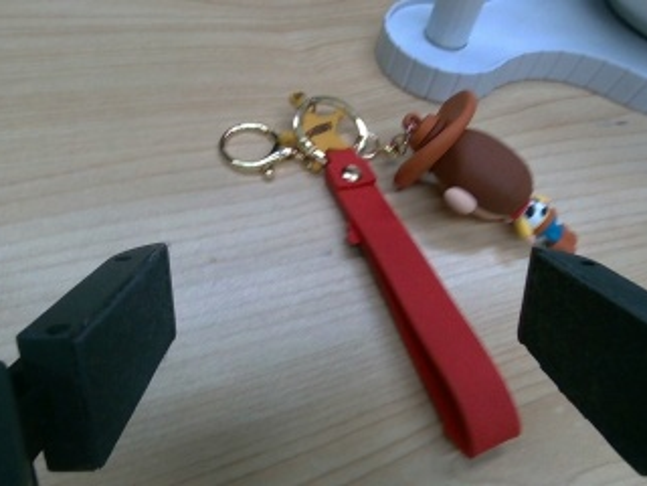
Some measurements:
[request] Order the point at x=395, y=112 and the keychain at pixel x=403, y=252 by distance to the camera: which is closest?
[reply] That would be the keychain at pixel x=403, y=252.
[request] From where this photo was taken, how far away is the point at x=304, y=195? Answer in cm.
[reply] 16.2 centimeters, roughly.
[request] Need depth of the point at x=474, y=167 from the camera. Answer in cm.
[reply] That's 14.9 centimeters.
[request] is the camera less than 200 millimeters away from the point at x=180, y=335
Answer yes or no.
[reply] yes
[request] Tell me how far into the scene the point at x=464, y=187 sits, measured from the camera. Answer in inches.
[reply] Depth: 5.9 inches.
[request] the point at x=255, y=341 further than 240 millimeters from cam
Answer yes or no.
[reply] no
